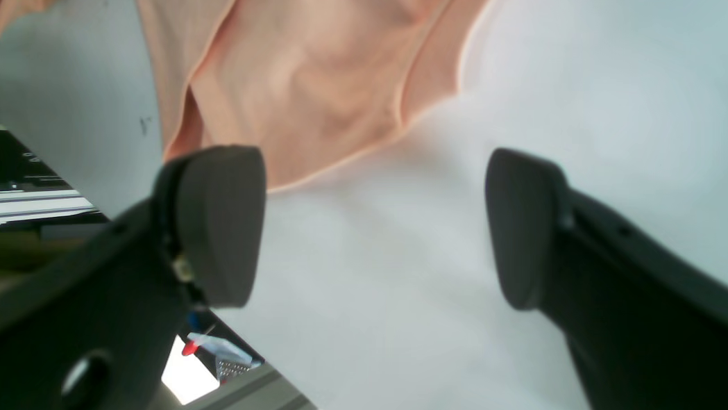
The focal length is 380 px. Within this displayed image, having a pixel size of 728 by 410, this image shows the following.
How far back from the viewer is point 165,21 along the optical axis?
0.249 m

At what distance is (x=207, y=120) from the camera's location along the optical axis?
9.21 inches

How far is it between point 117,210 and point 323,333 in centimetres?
23.3

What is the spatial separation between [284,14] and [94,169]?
25.9cm

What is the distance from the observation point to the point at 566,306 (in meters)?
0.072

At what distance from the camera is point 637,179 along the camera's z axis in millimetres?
112

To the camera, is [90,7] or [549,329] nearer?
[549,329]

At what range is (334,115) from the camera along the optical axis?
0.576 ft

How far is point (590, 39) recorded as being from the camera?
0.381 feet

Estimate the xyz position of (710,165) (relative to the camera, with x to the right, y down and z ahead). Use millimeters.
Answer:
(96, -11, 102)

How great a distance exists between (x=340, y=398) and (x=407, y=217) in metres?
0.101

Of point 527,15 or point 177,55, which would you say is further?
point 177,55

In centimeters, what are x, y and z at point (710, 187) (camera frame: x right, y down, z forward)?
(9.6, -0.5, 10.2)

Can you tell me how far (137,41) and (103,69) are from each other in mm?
61

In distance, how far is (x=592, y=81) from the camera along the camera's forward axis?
0.382 ft

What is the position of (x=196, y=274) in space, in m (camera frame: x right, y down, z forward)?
(-0.034, 0.014, 0.078)

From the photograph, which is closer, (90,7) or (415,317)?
(415,317)

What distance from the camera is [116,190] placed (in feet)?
1.044

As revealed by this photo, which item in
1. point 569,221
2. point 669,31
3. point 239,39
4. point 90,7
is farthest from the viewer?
point 90,7

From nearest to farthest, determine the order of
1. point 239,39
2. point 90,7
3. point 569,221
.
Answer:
point 569,221
point 239,39
point 90,7

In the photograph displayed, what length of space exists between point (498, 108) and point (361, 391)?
5.54 inches

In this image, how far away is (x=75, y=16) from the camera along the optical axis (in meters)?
0.335

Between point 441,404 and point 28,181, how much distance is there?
1.058 meters
